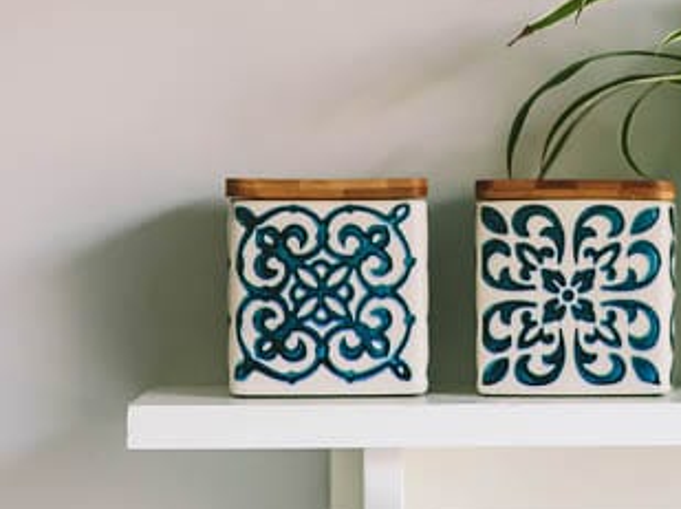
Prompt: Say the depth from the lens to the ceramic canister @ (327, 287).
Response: 1.43 m

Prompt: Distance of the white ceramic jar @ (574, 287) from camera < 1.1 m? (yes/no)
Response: no

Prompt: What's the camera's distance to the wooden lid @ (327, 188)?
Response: 1.43 m

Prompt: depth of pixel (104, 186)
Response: 1.52 m

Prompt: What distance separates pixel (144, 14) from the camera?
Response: 1.52 m

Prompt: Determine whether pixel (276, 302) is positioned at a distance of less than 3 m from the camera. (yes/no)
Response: yes

